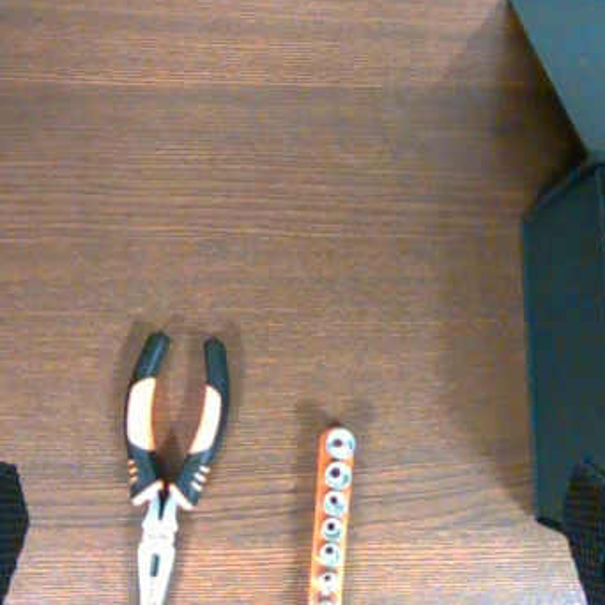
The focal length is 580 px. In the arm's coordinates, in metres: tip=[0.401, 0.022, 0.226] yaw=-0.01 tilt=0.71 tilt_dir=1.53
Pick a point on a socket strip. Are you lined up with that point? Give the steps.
Socket strip: at (338, 443)
Where the gripper would land if lowered vertically: (284, 450)
Gap right in the picture ≈ 0.029 m
Gap up in the picture ≈ 0.005 m
Picture right, in the arm's axes = (cos(yaw), sin(yaw)) = (cos(-0.01), sin(-0.01)) = (1.000, -0.010)
Picture up, in the arm's axes = (-sin(yaw), cos(yaw)) = (0.010, 1.000)
Move = gap right × picture right + gap up × picture up = 0.029 × (1.000, -0.010) + 0.005 × (0.010, 1.000) = (0.029, 0.005) m
New position = tip + move = (0.401, 0.022) + (0.029, 0.005) = (0.430, 0.027) m
Distance to move = √(0.029² + 0.005²) = 0.029 m
Lined up (within 0.02 m)? 0.029 ≥ 0.02, so no
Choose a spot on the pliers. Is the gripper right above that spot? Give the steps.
Pliers: at (165, 496)
Where the gripper would land if lowered vertically: (284, 450)
Gap right in the picture ≈ -0.063 m
Gap up in the picture ≈ -0.024 m
Picture right, in the arm's axes = (cos(yaw), sin(yaw)) = (cos(-0.01), sin(-0.01)) = (1.000, -0.010)
Picture up, in the arm's axes = (-sin(yaw), cos(yaw)) = (0.010, 1.000)
Move = gap right × picture right + gap up × picture up = -0.063 × (1.000, -0.010) + (-0.024) × (0.010, 1.000) = (-0.063, -0.023) m
New position = tip + move = (0.401, 0.022) + (-0.063, -0.023) = (0.338, -0.001) m
Distance to move = √((-0.063)² + (-0.023)²) = 0.067 m
Lined up (within 0.02 m)? 0.067 ≥ 0.02, so no
